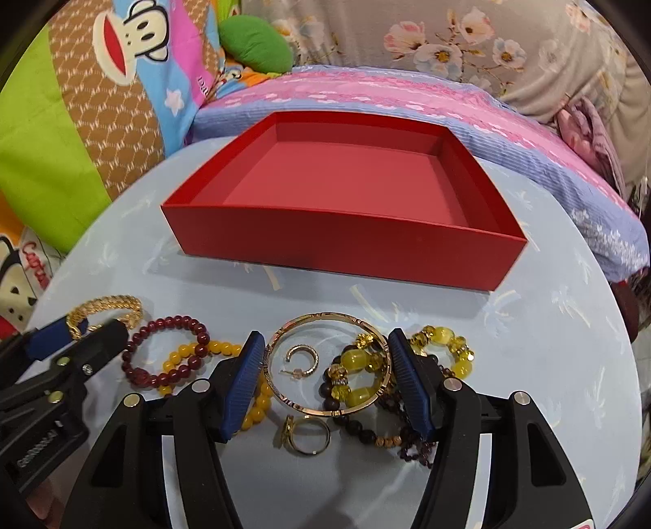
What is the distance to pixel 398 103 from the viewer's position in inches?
16.04

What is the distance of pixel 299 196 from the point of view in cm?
22.6

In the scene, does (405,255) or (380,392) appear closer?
(380,392)

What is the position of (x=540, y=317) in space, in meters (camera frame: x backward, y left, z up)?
(-0.137, -0.161, -0.033)

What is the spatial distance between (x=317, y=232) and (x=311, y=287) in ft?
0.124

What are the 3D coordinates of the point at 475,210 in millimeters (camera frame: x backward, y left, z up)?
(-189, -130, 55)

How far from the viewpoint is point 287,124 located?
0.304m

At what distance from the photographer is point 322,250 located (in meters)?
0.151

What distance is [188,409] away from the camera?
0.061 metres

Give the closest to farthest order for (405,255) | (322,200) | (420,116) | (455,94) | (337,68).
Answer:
(405,255)
(322,200)
(420,116)
(455,94)
(337,68)

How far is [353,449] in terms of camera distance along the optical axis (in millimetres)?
98

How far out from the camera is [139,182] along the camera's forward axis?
286 millimetres

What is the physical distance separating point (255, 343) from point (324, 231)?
7.0 centimetres

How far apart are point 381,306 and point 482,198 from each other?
0.130 meters

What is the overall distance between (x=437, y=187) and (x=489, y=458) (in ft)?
0.818

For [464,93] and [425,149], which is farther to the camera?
[464,93]

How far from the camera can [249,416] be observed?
105 mm

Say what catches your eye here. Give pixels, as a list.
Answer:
- thin gold bangle (325, 366)
